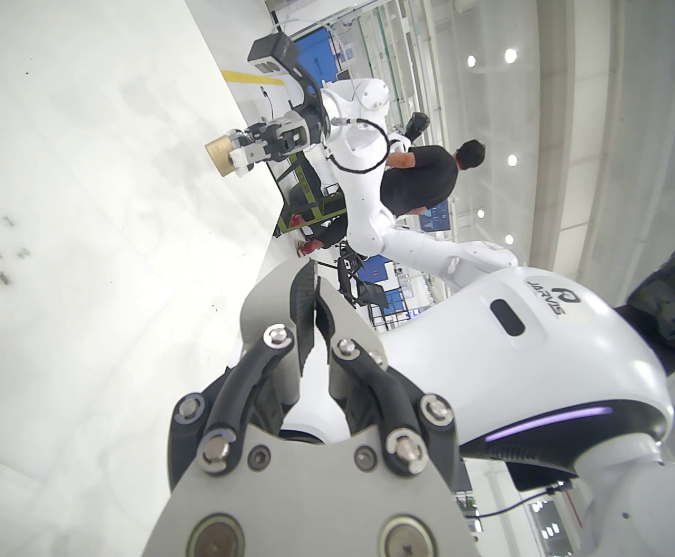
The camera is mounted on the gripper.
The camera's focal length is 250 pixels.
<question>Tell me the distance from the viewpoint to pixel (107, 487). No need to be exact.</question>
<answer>0.19m.</answer>
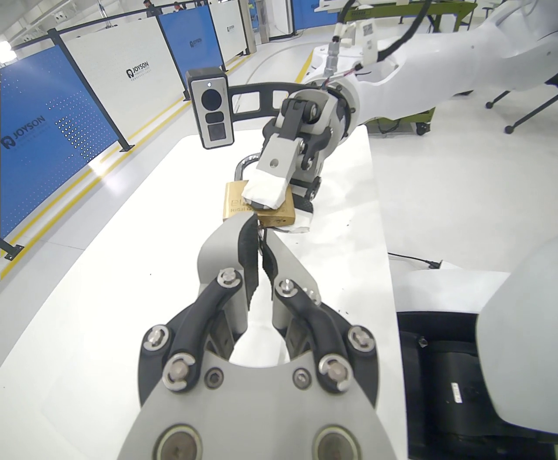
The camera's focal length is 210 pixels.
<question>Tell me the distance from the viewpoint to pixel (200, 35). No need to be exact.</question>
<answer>3.07m.</answer>
